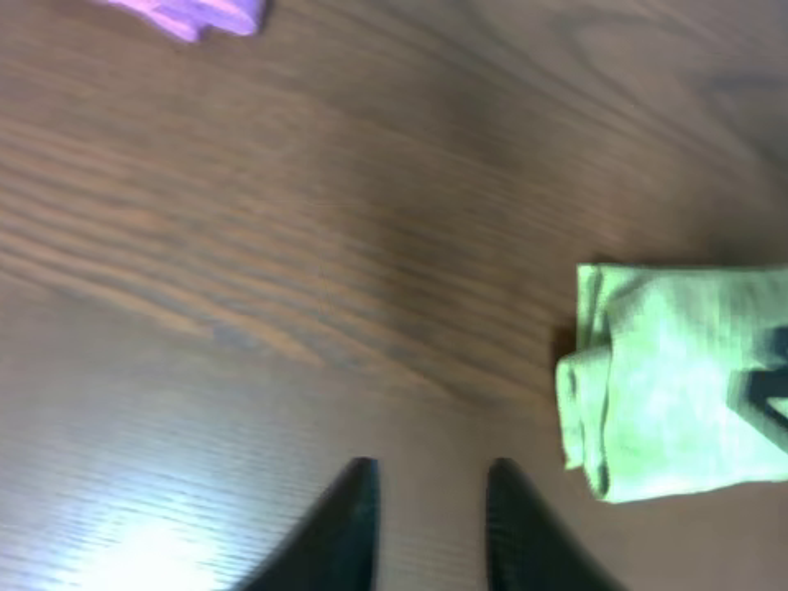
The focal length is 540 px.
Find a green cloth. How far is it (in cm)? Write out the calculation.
Position in the image: (662, 440)
Edges: (677, 269), (684, 492)
Apparent span = sqrt((684 - 677)^2 + (492 - 269)^2) = 223 px
Physical span ≈ 12.7 cm
Depth = focal length * physical span / apparent span = 540 * 12.7 / 223 = 30.8 cm
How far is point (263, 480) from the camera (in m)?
0.27
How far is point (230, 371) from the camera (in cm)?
27.6
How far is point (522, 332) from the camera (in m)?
0.32
